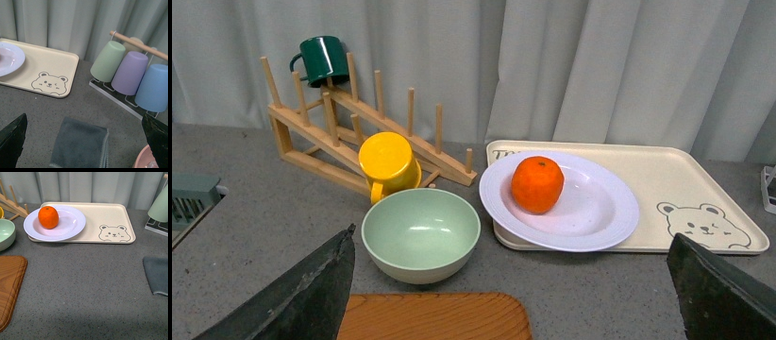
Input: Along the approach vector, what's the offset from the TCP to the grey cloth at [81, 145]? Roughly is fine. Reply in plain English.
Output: Close to 14 cm.
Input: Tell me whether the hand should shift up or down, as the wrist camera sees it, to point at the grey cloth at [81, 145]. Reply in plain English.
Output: Shift down, then it points at the grey cloth at [81, 145].
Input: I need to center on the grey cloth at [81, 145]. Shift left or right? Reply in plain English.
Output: I'd say right.
